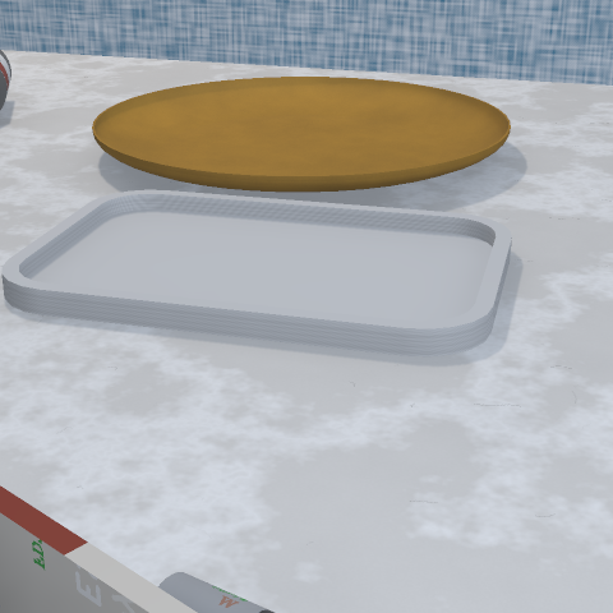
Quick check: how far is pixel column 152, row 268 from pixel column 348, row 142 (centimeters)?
23.3
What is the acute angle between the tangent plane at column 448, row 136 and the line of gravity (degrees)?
78
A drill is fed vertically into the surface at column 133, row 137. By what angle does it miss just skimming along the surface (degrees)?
74
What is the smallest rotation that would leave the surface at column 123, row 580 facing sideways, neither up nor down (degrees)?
90
